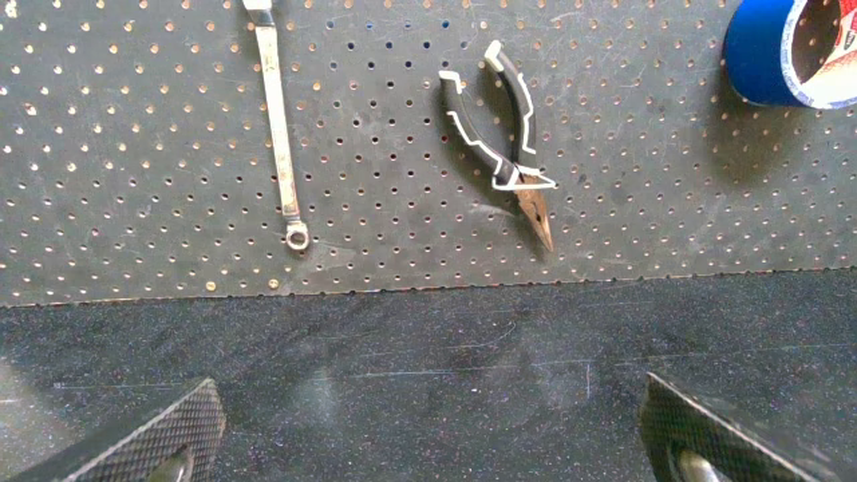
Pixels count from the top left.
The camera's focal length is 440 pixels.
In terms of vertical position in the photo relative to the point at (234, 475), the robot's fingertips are further up.
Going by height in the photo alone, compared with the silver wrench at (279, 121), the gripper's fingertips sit lower.
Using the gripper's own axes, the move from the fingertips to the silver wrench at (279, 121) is 0.116 m to the left, 0.013 m up and 0.238 m forward.
